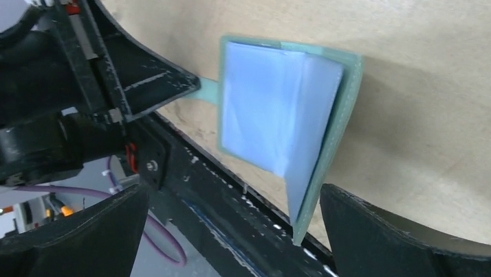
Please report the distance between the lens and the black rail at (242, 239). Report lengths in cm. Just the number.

29.2

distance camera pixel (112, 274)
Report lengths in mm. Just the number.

103

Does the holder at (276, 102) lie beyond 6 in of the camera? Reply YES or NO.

YES.

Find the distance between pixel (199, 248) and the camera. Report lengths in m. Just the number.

0.342

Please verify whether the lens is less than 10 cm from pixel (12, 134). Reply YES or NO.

NO.

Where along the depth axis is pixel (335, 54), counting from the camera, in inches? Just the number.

7.5

